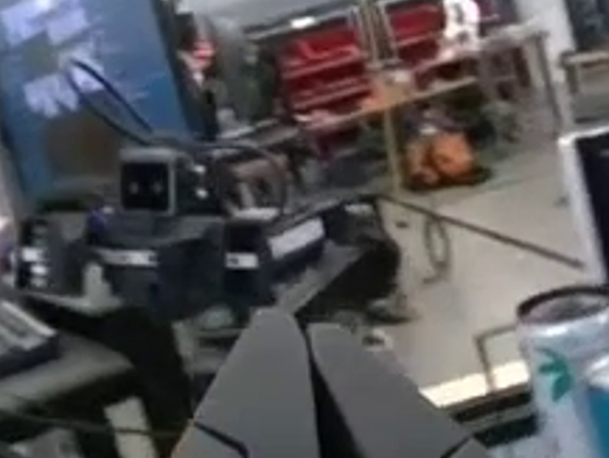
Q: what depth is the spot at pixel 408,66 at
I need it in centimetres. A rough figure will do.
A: Approximately 496 cm
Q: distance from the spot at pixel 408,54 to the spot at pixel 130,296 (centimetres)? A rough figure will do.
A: Approximately 446 cm
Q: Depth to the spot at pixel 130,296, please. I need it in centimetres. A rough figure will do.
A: Approximately 66 cm
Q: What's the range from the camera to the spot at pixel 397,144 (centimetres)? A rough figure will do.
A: Approximately 498 cm
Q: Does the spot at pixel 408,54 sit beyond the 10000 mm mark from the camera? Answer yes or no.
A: No
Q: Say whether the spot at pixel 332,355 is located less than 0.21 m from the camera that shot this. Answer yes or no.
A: Yes
